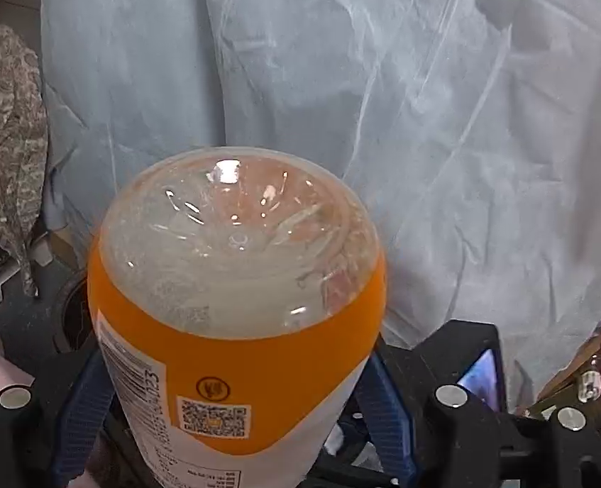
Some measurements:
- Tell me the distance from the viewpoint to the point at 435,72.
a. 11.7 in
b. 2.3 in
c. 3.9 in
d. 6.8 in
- a
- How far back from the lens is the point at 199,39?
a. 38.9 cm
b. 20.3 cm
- a
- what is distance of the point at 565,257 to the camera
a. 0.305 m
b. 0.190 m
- a
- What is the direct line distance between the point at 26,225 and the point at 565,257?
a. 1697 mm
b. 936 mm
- b
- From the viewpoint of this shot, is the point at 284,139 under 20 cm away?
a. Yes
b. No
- b
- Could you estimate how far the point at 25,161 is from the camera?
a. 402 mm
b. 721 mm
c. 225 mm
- b
